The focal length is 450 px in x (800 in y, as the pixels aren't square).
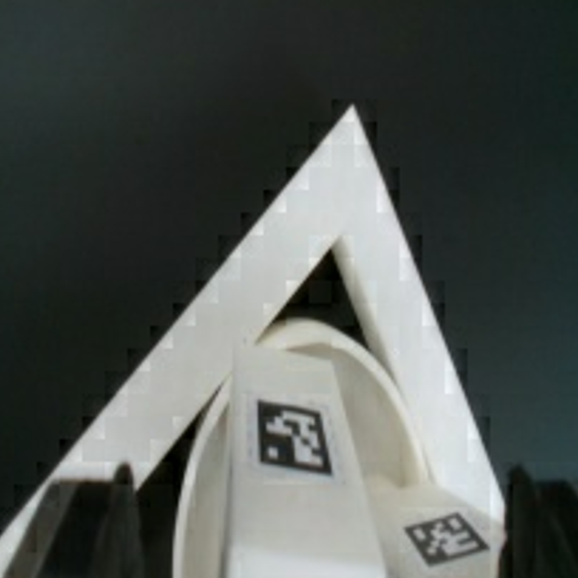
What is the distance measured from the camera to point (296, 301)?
199 mm

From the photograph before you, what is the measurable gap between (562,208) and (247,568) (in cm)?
18.8

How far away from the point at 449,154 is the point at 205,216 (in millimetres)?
112

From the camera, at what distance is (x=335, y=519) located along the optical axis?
10.7 centimetres

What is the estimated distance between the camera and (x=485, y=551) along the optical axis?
138mm

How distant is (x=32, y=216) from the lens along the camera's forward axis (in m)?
0.186

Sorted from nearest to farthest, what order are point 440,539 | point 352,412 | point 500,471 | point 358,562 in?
1. point 358,562
2. point 440,539
3. point 352,412
4. point 500,471

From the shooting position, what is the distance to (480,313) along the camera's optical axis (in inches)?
8.21

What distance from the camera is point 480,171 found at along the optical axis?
20.7 cm

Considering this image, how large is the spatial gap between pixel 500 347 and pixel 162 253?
15.6cm

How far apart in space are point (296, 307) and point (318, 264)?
0.015 m

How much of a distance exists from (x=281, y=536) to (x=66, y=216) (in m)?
0.135

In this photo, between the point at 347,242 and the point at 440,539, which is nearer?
the point at 440,539

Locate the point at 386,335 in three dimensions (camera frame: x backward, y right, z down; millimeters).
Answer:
(-172, 38, 10)

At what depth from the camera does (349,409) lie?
0.191 m

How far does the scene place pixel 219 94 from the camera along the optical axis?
7.61 inches

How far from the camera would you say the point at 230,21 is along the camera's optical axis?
0.193 metres

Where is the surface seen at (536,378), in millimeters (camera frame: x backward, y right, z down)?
(-212, 117, 24)

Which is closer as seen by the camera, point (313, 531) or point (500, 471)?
point (313, 531)

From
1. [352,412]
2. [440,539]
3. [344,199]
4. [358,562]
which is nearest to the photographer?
[358,562]

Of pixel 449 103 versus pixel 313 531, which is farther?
pixel 449 103

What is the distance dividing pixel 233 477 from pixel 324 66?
0.405ft

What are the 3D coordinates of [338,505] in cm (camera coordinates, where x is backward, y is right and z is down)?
(-11.1, 1.2, 3.0)
